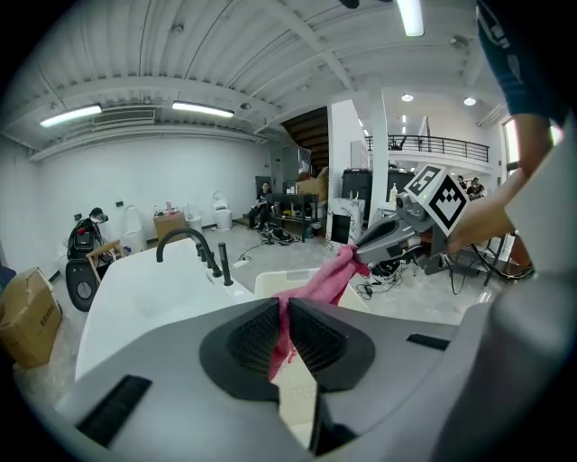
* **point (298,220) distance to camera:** 9 feet.
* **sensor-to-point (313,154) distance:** 14 feet.
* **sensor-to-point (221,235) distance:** 10 feet.
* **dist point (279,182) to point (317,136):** 8 feet.
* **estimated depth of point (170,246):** 3 feet.
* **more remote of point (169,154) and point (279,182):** Point (279,182).
